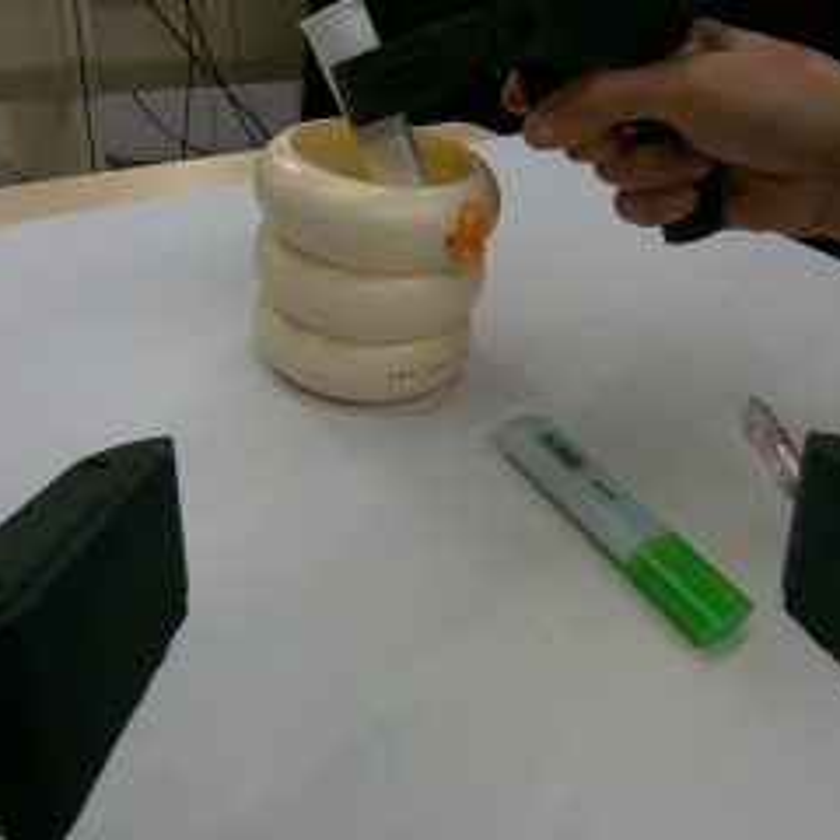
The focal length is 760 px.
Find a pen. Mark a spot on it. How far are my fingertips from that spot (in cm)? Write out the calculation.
Where the fingertips would meet: at (491, 470), depth ~ 11.4 cm
Pen: at (659, 561), depth ~ 26.9 cm
Forward = object depth - fingertip depth = 26.9 - 11.4 = 15.5 cm
Right of the fingertips ~ 7.3 cm
Down from the fingertips ~ 4.3 cm
Total distance = sqrt(forward**2 + right**2 + down**2) = sqrt(15.5**2 + 7.3**2 + 4.3**2) = 17.7 cm
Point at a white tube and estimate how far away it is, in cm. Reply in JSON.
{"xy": [379, 141], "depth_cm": 29.4}
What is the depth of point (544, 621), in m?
0.261
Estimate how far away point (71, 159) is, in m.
1.658
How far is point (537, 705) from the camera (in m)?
0.234
